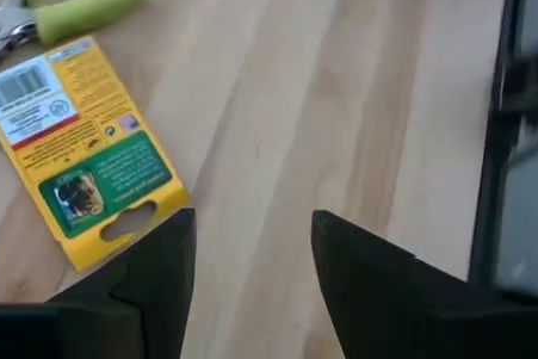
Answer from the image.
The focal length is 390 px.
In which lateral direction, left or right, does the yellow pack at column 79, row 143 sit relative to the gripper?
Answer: left
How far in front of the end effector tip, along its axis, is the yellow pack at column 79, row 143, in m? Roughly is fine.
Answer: 0.10
